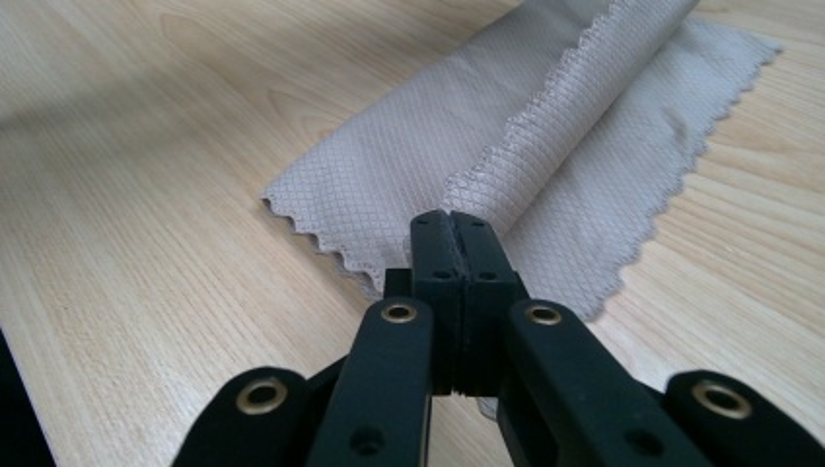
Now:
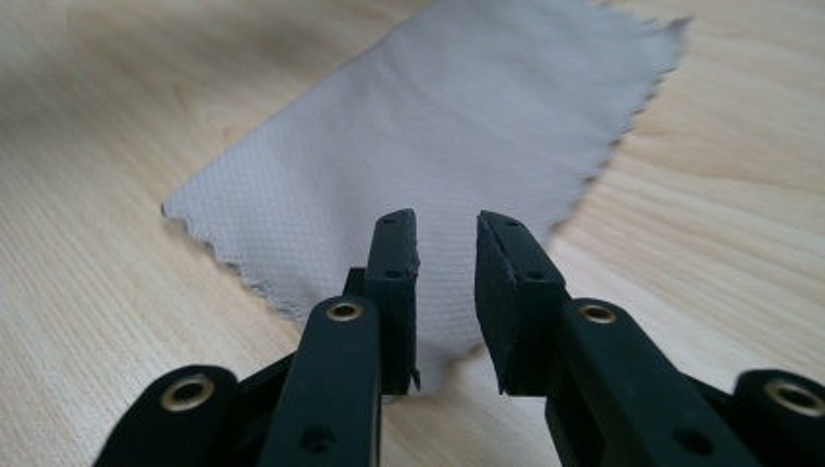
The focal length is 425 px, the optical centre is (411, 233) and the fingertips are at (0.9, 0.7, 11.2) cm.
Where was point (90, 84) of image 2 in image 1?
[185, 84]
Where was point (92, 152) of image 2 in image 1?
[192, 152]
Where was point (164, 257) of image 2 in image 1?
[268, 259]
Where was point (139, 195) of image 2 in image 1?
[239, 195]
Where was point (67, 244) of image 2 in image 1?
[173, 241]
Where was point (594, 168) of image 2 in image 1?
[678, 172]
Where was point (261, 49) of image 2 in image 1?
[351, 54]
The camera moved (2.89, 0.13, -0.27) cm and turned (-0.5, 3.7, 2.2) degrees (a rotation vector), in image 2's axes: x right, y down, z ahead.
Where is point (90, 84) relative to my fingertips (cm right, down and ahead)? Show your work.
Same point in image 1: (185, 84)
Lens distortion: small
Corrected for the turn = (185, 84) rotated by (0.5, -3.7, -2.2) degrees = (142, 84)
Parallax in x = 142 - 90 = 52 px
Pixels from centre = 142 - 411 = -269 px
Depth = (focal length * move right - pixels from centre * move ahead) / parallax = (425 * 2.89 - (-269) * (-0.27)) / 52 = (1228.25 - 72.63) / 52 = 1155.62 / 52 = 22.2 cm
Right of the camera ~ -17.0 cm
Down from the camera ~ -7.9 cm
Offset = (right, down, depth) - fingertips = (-17.0, -7.9, 22.2) - (0.9, 0.7, 11.2) = (-17.9, -8.6, 11.0) cm
Between the fingers? no
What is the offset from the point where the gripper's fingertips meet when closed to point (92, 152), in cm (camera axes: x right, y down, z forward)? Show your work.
Same point in image 1: (192, 152)
Lens distortion: small
Corrected for the turn = (192, 152) rotated by (0.5, -3.7, -2.2) degrees = (152, 154)
Parallax in x = 152 - 92 = 60 px
Pixels from centre = 152 - 411 = -259 px
Depth = (focal length * move right - pixels from centre * move ahead) / parallax = (425 * 2.89 - (-259) * (-0.27)) / 60 = (1228.25 - 69.93) / 60 = 1158.32 / 60 = 19.3 cm
Right of the camera ~ -14.7 cm
Down from the camera ~ -3.7 cm
Offset = (right, down, depth) - fingertips = (-14.7, -3.7, 19.3) - (0.9, 0.7, 11.2) = (-15.6, -4.4, 8.1) cm
Between the fingers? no
